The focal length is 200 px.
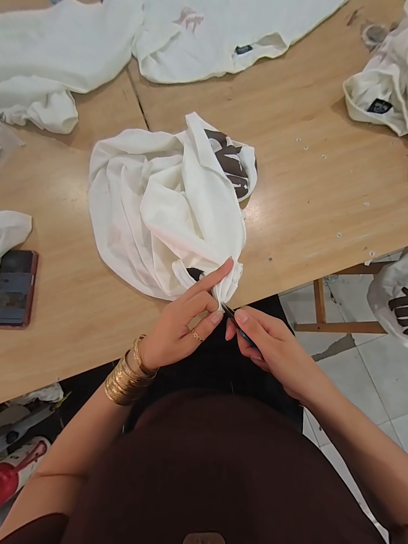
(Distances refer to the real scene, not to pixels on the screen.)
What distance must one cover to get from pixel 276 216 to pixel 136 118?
409 mm

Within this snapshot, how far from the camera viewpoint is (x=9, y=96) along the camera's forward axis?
1.507 ft

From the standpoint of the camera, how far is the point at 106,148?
439 mm

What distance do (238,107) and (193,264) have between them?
1.350 feet

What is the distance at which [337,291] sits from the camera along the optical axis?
1.209 metres

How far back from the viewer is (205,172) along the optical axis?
0.395 metres

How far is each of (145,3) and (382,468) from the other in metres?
1.000

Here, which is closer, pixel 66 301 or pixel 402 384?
pixel 66 301

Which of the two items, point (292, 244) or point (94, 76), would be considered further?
point (94, 76)

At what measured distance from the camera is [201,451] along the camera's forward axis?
287 millimetres

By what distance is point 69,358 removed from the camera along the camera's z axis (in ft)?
1.391

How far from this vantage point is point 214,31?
1.652ft

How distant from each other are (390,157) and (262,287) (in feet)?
1.326

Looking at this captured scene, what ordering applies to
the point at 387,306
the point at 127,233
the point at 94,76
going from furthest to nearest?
the point at 387,306
the point at 94,76
the point at 127,233

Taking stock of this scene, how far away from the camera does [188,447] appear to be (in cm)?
28.7

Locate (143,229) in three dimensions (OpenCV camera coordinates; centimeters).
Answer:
(-11.4, -8.0, 38.8)

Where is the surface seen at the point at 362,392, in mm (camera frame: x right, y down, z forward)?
(853, 645, 1098)

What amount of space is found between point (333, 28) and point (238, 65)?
0.844ft

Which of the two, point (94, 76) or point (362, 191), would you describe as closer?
point (362, 191)

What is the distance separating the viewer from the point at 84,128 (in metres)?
0.492

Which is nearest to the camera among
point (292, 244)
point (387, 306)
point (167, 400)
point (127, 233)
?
point (167, 400)

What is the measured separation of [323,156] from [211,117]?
0.887ft

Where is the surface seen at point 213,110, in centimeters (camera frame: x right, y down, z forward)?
(2.3, -37.5, 47.5)
